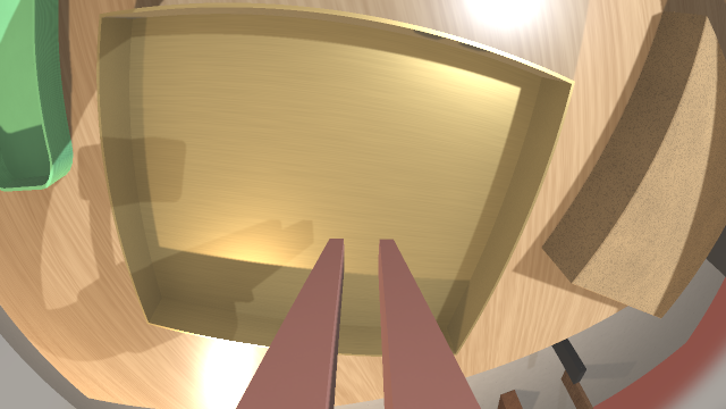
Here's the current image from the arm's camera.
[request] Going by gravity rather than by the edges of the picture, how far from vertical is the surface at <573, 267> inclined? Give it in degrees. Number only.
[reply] 0
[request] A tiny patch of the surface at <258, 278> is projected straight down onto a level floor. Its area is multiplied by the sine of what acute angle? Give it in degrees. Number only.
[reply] 90
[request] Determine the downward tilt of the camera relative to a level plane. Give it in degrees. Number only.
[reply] 62
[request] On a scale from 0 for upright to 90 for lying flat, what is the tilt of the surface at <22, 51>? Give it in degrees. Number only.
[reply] 90
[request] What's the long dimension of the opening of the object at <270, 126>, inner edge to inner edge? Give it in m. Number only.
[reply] 0.227
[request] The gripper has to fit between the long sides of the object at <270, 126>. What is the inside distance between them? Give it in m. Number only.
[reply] 0.195
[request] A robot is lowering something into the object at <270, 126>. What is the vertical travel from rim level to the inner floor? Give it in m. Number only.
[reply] 0.027
